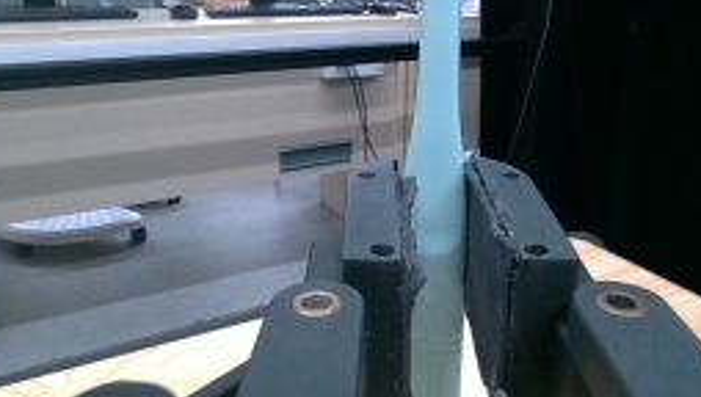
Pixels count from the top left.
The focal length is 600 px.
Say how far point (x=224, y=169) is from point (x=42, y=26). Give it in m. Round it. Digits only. 0.51
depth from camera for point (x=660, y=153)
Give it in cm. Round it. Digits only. 135
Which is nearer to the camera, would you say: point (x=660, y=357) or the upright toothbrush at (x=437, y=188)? point (x=660, y=357)
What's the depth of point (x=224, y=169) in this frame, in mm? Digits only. 1513
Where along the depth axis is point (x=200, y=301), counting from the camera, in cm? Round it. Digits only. 160
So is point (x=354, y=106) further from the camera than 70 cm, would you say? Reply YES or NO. YES
